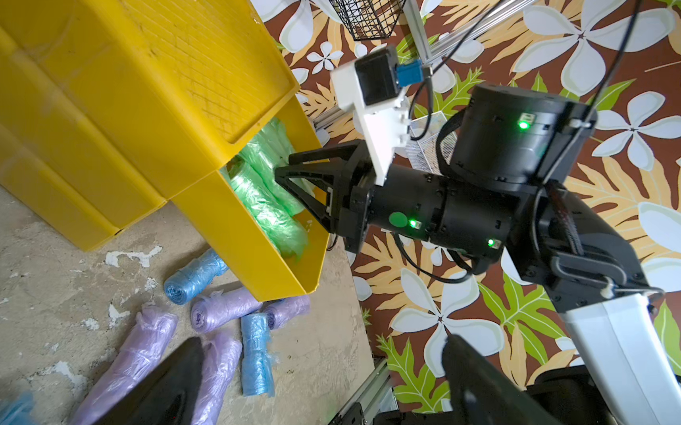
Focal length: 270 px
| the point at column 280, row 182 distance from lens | 26 cm. |
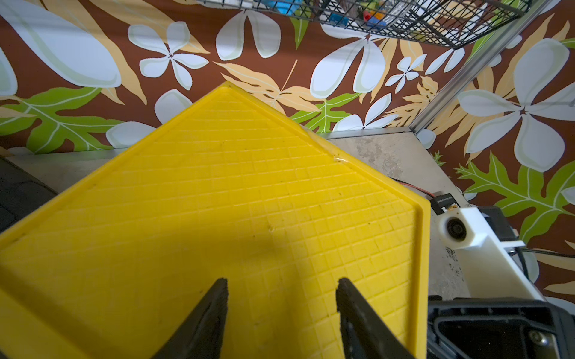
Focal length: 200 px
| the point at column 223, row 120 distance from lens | 16 cm. |
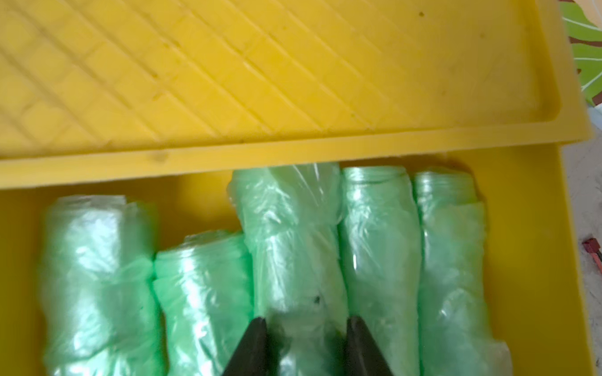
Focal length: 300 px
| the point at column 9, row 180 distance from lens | 7 cm. |
